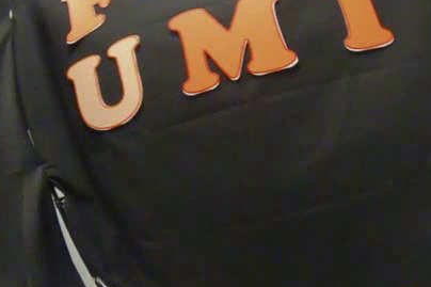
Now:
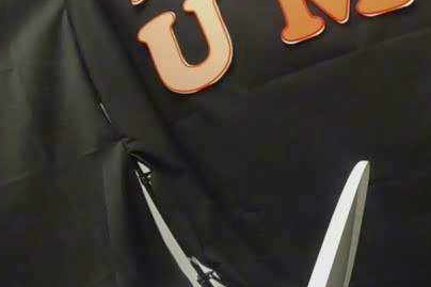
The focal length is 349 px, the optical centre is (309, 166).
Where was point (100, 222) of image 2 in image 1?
[19, 237]
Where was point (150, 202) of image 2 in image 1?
[62, 223]
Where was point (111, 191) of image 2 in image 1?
[29, 209]
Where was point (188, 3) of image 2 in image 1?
[111, 49]
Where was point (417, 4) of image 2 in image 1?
[299, 66]
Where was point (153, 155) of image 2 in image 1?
[68, 182]
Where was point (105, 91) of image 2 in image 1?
[33, 119]
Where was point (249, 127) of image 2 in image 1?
[149, 164]
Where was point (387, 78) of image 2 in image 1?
[267, 129]
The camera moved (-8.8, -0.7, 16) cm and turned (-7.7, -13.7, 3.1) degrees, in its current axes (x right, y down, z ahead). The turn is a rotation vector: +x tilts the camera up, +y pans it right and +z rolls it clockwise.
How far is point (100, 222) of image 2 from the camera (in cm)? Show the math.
Match in image 1: (19, 237)
Lens distortion: too large to triangulate
Estimated depth ≈ 89.7 cm
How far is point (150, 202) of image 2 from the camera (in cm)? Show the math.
Match in image 1: (62, 223)
Lens distortion: too large to triangulate
Estimated depth ≈ 111.0 cm
